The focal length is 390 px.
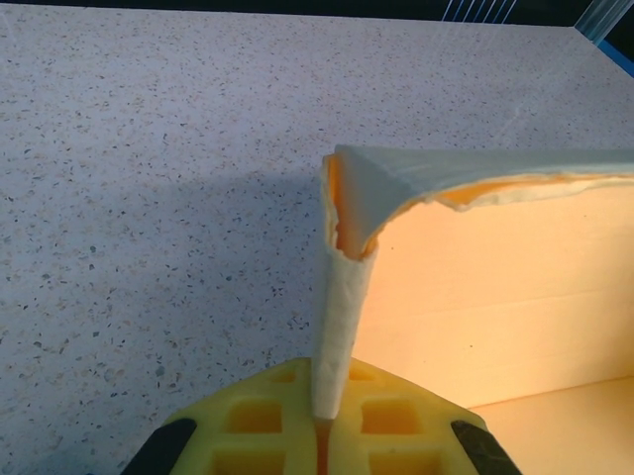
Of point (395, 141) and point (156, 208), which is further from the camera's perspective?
point (395, 141)

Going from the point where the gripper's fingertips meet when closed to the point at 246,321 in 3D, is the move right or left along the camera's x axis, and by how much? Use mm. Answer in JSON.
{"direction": "left", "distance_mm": 41}

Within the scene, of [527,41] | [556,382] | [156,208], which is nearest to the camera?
[556,382]

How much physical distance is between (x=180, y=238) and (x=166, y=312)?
49 mm

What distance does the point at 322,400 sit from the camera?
2.70 inches

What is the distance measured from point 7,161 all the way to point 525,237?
0.294m

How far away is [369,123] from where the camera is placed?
345 millimetres

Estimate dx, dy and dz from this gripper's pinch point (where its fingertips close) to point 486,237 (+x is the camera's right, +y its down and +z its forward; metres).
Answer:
(0.052, -0.034, 0.028)

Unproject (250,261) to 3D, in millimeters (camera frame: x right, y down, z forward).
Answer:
(-42, 15, 241)

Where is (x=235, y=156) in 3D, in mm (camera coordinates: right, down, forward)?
(-61, -60, 288)

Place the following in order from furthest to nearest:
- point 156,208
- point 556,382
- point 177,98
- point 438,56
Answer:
point 438,56, point 177,98, point 156,208, point 556,382

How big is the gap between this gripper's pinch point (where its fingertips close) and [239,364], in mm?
124

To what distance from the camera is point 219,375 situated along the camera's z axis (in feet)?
0.654

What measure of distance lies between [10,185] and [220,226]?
0.129 metres

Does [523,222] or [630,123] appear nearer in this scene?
[523,222]

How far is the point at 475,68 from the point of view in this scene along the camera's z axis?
1.465ft

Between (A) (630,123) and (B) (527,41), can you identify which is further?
(B) (527,41)

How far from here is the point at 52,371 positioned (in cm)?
18.4

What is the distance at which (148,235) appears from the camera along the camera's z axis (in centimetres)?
23.6

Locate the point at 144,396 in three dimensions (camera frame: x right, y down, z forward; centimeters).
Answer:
(-8.4, 7.8, 18.7)

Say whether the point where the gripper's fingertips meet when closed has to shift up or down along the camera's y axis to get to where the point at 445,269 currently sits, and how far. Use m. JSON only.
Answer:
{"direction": "up", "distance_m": 0.024}

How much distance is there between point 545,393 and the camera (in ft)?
0.560

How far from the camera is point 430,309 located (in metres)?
0.131

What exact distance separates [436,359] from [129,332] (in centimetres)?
15.5

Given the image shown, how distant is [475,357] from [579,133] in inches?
15.01

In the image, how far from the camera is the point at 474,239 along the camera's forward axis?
120 millimetres

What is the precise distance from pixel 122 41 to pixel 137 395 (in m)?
0.303
